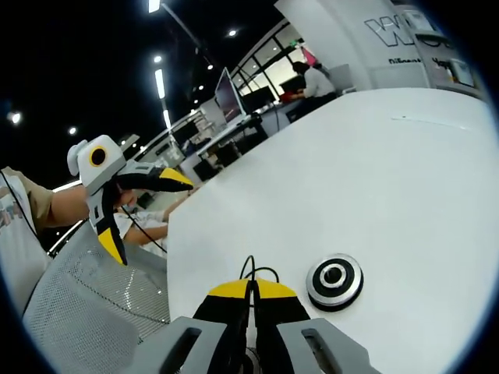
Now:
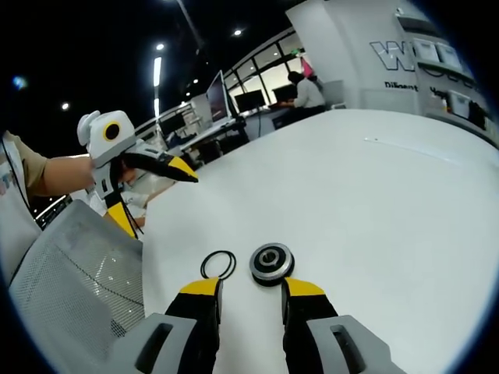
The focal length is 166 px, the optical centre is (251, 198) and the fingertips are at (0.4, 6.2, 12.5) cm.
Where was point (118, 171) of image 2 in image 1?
[113, 196]
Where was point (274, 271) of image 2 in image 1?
[341, 294]
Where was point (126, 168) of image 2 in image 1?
[122, 191]
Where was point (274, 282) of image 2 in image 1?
[337, 307]
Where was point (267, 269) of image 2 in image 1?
[330, 291]
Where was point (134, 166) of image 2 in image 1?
[129, 187]
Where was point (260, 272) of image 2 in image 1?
[322, 296]
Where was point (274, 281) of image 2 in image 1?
[338, 307]
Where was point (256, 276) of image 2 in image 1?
[316, 300]
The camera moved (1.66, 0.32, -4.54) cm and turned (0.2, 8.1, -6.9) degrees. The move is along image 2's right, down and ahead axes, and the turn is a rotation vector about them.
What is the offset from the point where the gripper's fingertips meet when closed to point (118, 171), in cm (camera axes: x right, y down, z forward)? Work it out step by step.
In image 1: (113, 196)
Lens distortion: too large to triangulate
Depth by eye ≈ 19.9 cm
Right of the camera ≈ -21.3 cm
Down from the camera ≈ -4.2 cm
From the fingertips = (right, down, depth) - fingertips = (-21.3, -4.2, 19.9) - (0.4, 6.2, 12.5) = (-21.7, -10.4, 7.4) cm
Would the fingertips close on that exact spot? no
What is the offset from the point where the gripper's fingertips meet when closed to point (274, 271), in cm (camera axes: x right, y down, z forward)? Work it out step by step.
In image 1: (341, 294)
Lens distortion: too large to triangulate
Depth by eye ≈ 13.5 cm
Right of the camera ≈ 2.1 cm
Down from the camera ≈ 6.5 cm
From the fingertips = (right, down, depth) - fingertips = (2.1, 6.5, 13.5) - (0.4, 6.2, 12.5) = (1.7, 0.3, 1.0) cm
Would the fingertips close on that exact spot? maybe
